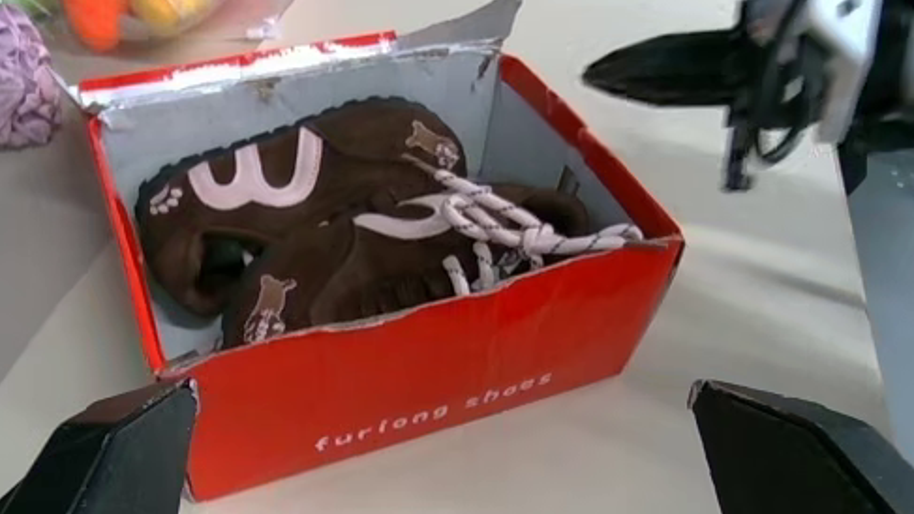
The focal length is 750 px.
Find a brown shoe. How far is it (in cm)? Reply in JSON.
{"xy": [213, 209], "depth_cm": 27.4}
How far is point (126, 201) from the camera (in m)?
0.301
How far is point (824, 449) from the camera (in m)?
0.074
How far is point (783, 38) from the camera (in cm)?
24.5
